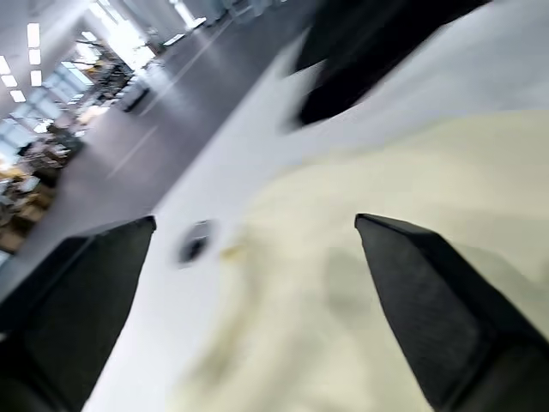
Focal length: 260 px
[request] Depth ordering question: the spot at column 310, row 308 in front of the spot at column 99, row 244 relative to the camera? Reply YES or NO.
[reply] NO
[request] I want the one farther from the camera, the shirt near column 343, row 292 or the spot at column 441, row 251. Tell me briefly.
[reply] That's the shirt near column 343, row 292.
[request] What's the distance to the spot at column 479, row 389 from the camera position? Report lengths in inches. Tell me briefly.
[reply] Approximately 2.1 in.
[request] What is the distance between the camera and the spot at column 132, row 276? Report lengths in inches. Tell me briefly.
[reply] The camera is 3.2 in from the spot at column 132, row 276.
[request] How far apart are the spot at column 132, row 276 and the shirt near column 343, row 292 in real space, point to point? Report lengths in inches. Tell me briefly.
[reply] Looks like 5.2 in.
